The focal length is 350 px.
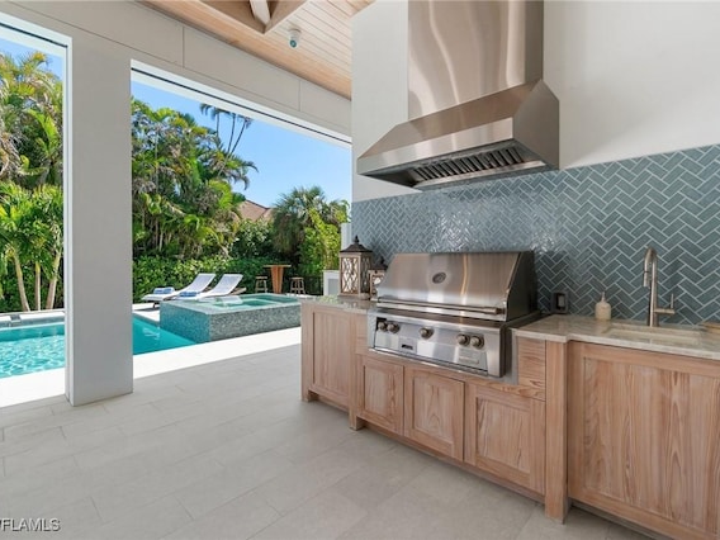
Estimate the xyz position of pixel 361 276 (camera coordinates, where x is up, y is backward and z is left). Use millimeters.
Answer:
(-61, -3110, -26)

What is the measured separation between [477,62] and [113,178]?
3139 mm

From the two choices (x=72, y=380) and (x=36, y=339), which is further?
(x=36, y=339)

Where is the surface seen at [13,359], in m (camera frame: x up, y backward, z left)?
(-1.24, -5.18, 4.79)

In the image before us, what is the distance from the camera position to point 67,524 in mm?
1680

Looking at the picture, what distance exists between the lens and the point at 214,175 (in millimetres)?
13098

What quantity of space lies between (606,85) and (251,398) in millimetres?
3475

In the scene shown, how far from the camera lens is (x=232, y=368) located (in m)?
4.04

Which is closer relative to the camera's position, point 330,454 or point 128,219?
point 330,454

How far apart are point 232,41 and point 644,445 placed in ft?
15.9

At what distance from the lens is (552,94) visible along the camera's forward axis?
2.16 metres

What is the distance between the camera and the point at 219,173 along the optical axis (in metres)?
13.3

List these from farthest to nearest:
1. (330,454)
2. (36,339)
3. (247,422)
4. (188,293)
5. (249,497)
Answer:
(188,293), (36,339), (247,422), (330,454), (249,497)

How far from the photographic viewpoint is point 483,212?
8.58 feet

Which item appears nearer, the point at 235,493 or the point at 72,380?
the point at 235,493

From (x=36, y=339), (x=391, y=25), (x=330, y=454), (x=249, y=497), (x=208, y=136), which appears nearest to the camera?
(x=249, y=497)

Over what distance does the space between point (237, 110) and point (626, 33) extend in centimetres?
405

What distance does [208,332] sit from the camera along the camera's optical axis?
572 centimetres

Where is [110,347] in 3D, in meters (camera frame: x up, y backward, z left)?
(-0.69, -3.23, 2.18)

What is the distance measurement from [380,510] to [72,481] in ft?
5.51

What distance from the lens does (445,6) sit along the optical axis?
8.21 ft

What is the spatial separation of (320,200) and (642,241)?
11.7m

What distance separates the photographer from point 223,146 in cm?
1475
